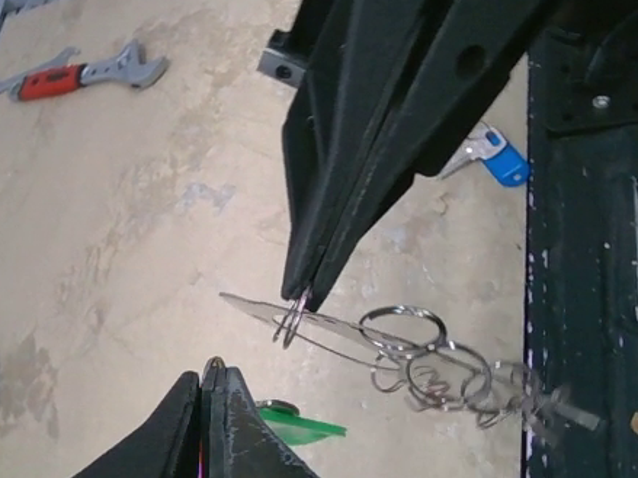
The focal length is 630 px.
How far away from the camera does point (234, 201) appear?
0.54 m

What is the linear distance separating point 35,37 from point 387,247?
2.062 feet

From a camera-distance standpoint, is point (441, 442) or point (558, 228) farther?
point (558, 228)

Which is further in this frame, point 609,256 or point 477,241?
point 477,241

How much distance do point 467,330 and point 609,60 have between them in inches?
8.18

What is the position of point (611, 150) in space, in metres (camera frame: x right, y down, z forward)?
(0.185, -0.056, 0.425)

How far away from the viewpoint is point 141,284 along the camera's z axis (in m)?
0.54

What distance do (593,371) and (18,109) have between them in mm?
700

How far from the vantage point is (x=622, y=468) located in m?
0.34

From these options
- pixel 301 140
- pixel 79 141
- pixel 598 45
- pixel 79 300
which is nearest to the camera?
pixel 301 140

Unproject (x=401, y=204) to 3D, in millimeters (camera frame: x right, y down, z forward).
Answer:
(59, -25, 474)

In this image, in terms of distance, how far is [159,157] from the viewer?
604 mm

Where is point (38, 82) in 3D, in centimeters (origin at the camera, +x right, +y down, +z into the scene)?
(-34.3, -19.2, 73.7)

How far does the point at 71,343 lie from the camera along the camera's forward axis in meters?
0.54

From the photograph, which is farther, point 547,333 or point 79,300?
point 79,300

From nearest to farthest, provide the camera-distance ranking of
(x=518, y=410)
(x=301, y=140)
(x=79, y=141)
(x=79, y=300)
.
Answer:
(x=301, y=140), (x=518, y=410), (x=79, y=300), (x=79, y=141)

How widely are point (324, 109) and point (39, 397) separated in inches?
17.58

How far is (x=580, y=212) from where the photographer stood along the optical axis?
1.365ft

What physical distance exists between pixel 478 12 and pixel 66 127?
24.52 inches

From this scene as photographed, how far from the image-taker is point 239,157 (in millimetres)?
561

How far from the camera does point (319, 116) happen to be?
0.663ft

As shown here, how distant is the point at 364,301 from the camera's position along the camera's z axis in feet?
1.47

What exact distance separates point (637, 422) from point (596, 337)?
0.167ft
